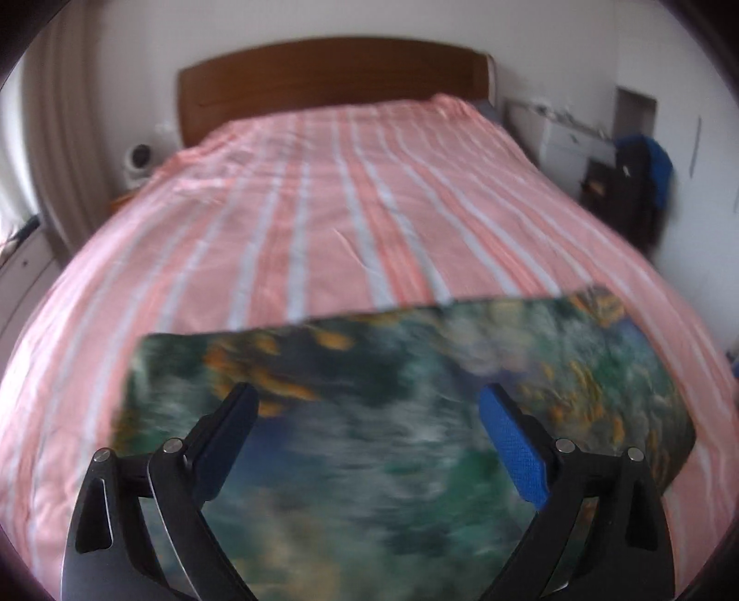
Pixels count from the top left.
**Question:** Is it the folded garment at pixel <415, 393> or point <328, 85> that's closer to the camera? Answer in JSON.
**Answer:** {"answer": "folded garment at pixel <415, 393>"}

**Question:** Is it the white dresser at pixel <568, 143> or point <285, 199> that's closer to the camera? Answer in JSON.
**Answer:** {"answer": "point <285, 199>"}

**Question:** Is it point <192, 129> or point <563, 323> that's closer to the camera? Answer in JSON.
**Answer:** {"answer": "point <563, 323>"}

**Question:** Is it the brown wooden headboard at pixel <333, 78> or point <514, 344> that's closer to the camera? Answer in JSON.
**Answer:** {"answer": "point <514, 344>"}

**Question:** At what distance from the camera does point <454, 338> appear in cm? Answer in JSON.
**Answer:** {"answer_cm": 22.7}

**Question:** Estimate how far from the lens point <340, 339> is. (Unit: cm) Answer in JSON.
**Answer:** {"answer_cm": 22.9}

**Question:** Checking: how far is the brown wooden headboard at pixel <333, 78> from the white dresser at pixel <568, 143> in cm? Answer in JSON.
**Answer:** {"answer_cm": 138.6}

